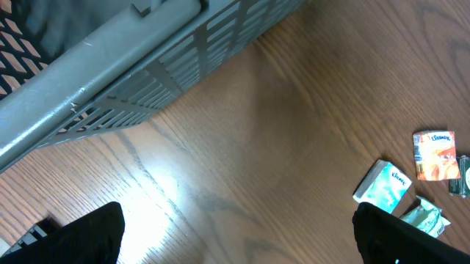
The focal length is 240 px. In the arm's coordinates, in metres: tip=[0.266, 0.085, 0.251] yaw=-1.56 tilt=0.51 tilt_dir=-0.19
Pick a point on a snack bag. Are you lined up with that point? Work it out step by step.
Snack bag: pixel (435, 142)
Going straight down, the gripper lands at: (216, 162)
Gap right in the picture ≈ 0.325 m
Gap up in the picture ≈ 0.033 m
Picture right, in the arm's axes = (cos(yaw), sin(yaw)) = (cos(-1.56), sin(-1.56)) = (0.011, -1.000)
Picture up, in the arm's axes = (-sin(yaw), cos(yaw)) = (1.000, 0.011)
Move = gap right × picture right + gap up × picture up = 0.325 × (0.011, -1.000) + 0.033 × (1.000, 0.011) = (0.037, -0.325) m
Target = tip + move = (0.266, 0.085) + (0.037, -0.325) = (0.303, -0.240) m
Distance to move = √(0.037² + (-0.325)²) = 0.327 m
Lined up (within 0.02 m)? 0.327 ≥ 0.02, so no
